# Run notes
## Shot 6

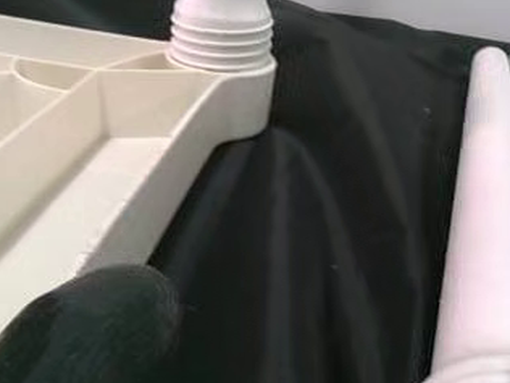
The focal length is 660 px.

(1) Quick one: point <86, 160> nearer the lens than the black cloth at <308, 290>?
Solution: No.
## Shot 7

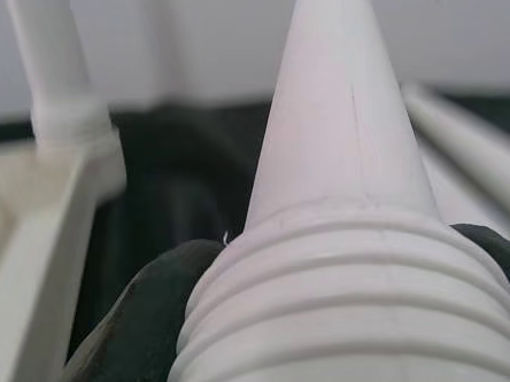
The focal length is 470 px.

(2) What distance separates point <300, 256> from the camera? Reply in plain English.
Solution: The depth of point <300, 256> is 60 millimeters.
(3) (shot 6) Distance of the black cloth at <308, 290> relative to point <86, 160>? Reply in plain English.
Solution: The distance separating point <86, 160> and the black cloth at <308, 290> is roughly 110 millimeters.
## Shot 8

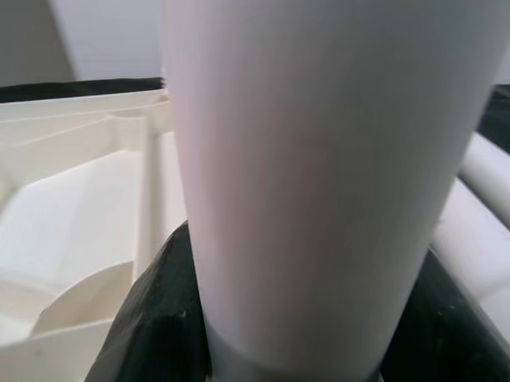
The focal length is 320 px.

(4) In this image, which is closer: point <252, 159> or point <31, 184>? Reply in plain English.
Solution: Measured from the camera, the closer of point <252, 159> and point <31, 184> is point <252, 159>.
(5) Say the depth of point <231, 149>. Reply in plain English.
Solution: Point <231, 149> has a depth from the camera of 51 millimeters.
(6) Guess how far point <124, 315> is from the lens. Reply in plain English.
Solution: From where the picture was taken, point <124, 315> is about 57 millimeters away.
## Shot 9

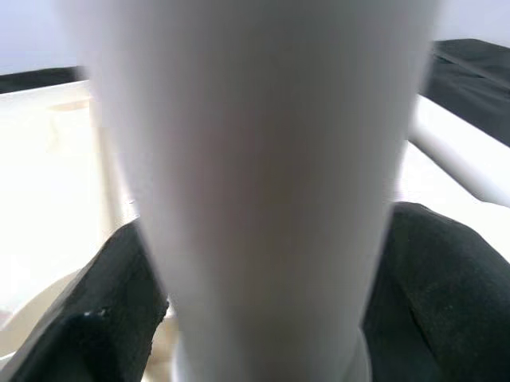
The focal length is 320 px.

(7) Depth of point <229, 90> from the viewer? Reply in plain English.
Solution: The estimated depth of point <229, 90> from the camera is 43 millimeters.
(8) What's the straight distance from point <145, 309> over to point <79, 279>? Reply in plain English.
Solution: distance from point <145, 309> to point <79, 279> is roughly 16 millimeters
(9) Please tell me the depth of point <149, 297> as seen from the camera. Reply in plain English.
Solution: In camera coordinates, point <149, 297> has a depth of 71 millimeters.
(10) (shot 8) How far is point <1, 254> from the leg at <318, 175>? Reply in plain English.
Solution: Measured in 3D, the distance from point <1, 254> to the leg at <318, 175> is 218 millimeters.
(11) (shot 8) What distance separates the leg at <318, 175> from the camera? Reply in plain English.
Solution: The image puts the leg at <318, 175> at a depth of 49 millimeters.
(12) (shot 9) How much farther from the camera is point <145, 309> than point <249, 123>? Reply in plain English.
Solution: Taking point <249, 123> as the reference, point <145, 309> is farther away by 26 millimeters.
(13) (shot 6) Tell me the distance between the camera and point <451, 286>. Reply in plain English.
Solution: Looking through the camera, point <451, 286> is about 180 millimeters away.
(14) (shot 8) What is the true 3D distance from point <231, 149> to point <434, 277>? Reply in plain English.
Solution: The 3D distance between point <231, 149> and point <434, 277> comes to 46 millimeters.
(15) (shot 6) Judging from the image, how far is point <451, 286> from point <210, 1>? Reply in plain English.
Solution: The real-world distance between point <451, 286> and point <210, 1> is approximately 160 millimeters.
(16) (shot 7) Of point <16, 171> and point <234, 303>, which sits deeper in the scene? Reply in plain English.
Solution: Between point <16, 171> and point <234, 303>, the one lying at greater depth is point <16, 171>.
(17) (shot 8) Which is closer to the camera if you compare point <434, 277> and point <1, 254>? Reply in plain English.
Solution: Of the two, point <434, 277> and point <1, 254>, the one nearest the camera is point <434, 277>.
